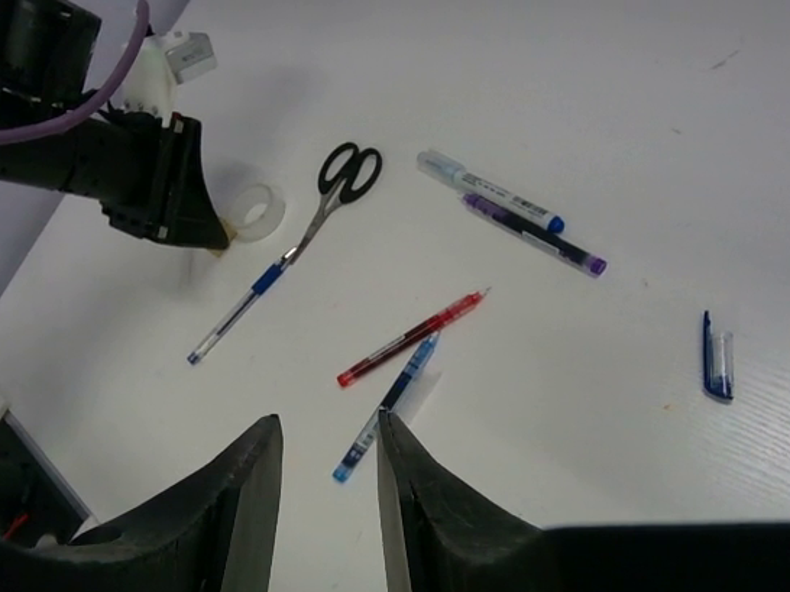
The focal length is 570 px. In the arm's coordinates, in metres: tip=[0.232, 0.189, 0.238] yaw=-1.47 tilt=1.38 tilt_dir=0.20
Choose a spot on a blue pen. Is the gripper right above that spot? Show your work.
Blue pen: pixel (414, 368)
Going straight down, the gripper lands at: (527, 540)
Gap right in the image ≈ -0.056 m
Gap up in the image ≈ 0.115 m
Image right, in the arm's axes = (cos(yaw), sin(yaw)) = (cos(-1.47), sin(-1.47)) = (0.101, -0.995)
Image up, in the arm's axes = (-sin(yaw), cos(yaw)) = (0.995, 0.101)
Move = gap right · image right + gap up · image up = -0.056 · (0.101, -0.995) + 0.115 · (0.995, 0.101) = (0.109, 0.067) m
Goal = tip + move = (0.232, 0.189) + (0.109, 0.067) = (0.341, 0.256) m
Distance to move = √(0.109² + 0.067²) = 0.128 m
Lined up (within 0.02 m)? 0.128 ≥ 0.02, so no
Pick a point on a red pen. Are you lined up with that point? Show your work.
Red pen: pixel (450, 314)
Going straight down, the gripper lands at: (527, 540)
Gap right in the image ≈ -0.026 m
Gap up in the image ≈ 0.146 m
Image right, in the arm's axes = (cos(yaw), sin(yaw)) = (cos(-1.47), sin(-1.47)) = (0.101, -0.995)
Image up, in the arm's axes = (-sin(yaw), cos(yaw)) = (0.995, 0.101)
Move = gap right · image right + gap up · image up = -0.026 · (0.101, -0.995) + 0.146 · (0.995, 0.101) = (0.143, 0.041) m
Goal = tip + move = (0.232, 0.189) + (0.143, 0.041) = (0.375, 0.230) m
Distance to move = √(0.143² + 0.041²) = 0.149 m
Lined up (within 0.02 m)? 0.149 ≥ 0.02, so no
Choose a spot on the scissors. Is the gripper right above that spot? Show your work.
Scissors: pixel (337, 187)
Going straight down, the gripper lands at: (527, 540)
Gap right in the image ≈ -0.109 m
Gap up in the image ≈ 0.293 m
Image right, in the arm's axes = (cos(yaw), sin(yaw)) = (cos(-1.47), sin(-1.47)) = (0.101, -0.995)
Image up, in the arm's axes = (-sin(yaw), cos(yaw)) = (0.995, 0.101)
Move = gap right · image right + gap up · image up = -0.109 · (0.101, -0.995) + 0.293 · (0.995, 0.101) = (0.281, 0.138) m
Goal = tip + move = (0.232, 0.189) + (0.281, 0.138) = (0.513, 0.327) m
Distance to move = √(0.281² + 0.138²) = 0.313 m
Lined up (within 0.02 m)? 0.313 ≥ 0.02, so no
